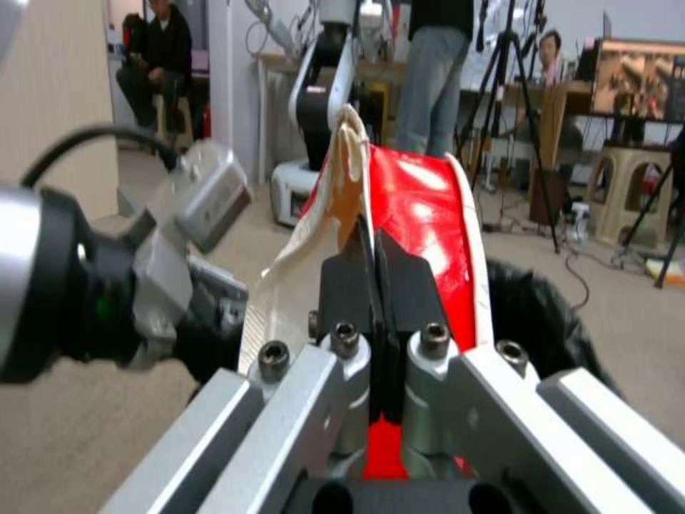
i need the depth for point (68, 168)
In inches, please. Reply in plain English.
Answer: Point (68, 168) is at a depth of 55.3 in.
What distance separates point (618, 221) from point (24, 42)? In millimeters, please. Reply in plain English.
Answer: Measured in 3D, the distance from point (618, 221) to point (24, 42) is 2841 mm.
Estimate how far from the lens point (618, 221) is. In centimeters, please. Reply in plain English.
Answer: Measured from the camera, point (618, 221) is 196.5 cm away.
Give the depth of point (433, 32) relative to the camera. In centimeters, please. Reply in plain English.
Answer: The estimated depth of point (433, 32) from the camera is 164.5 cm.
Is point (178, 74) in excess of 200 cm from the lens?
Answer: Yes.
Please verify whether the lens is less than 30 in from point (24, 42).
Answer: No.
